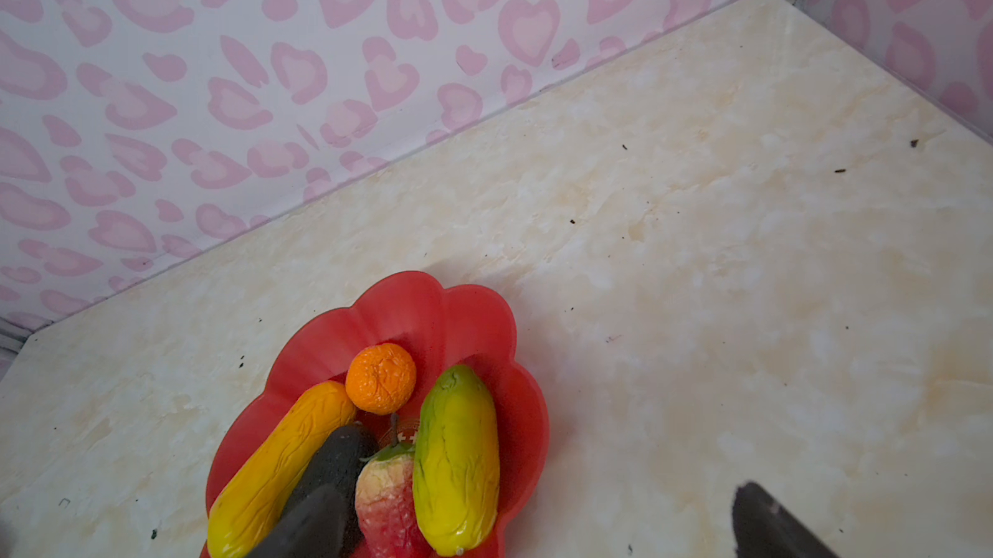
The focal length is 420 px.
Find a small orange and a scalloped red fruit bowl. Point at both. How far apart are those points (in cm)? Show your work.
Small orange: pixel (381, 379), depth: about 31.2 cm
Scalloped red fruit bowl: pixel (456, 324), depth: about 32.8 cm
Gap in the image plane: about 6.4 cm
Depth gap = 32.8 - 31.2 = 1.6 cm
Distance = sqrt(gap in the image plane^2 + depth gap^2) = sqrt(6.4^2 + 1.6^2) = 6.6 cm
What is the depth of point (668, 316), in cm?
30.3
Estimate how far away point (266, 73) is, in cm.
47.5
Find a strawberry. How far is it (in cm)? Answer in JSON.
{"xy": [397, 545], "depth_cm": 25.0}
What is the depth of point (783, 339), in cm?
26.9
